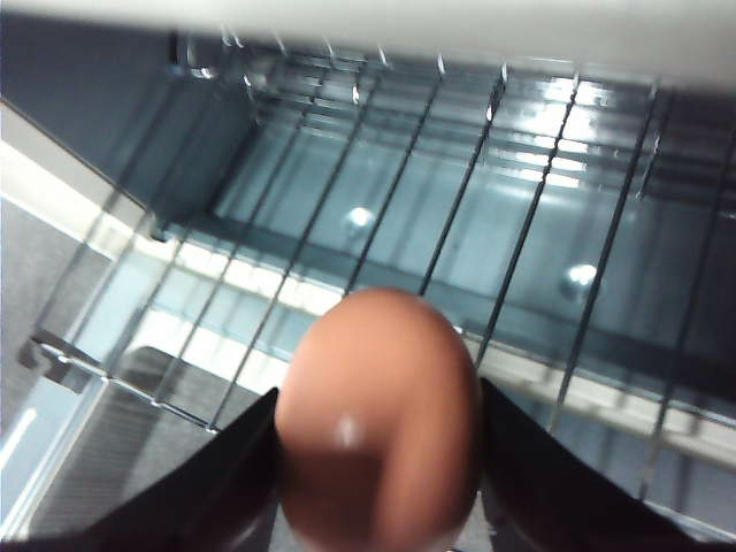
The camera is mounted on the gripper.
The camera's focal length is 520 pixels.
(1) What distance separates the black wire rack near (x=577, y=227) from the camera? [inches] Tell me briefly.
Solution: Looks like 8.1 in.
